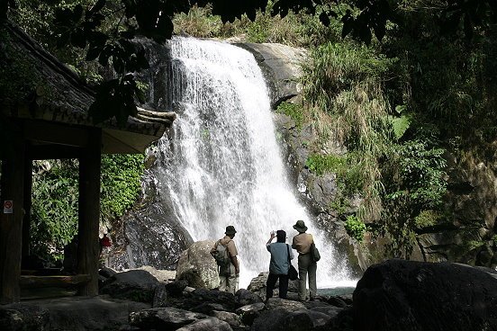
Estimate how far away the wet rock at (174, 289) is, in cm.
1214.8
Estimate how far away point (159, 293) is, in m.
9.977
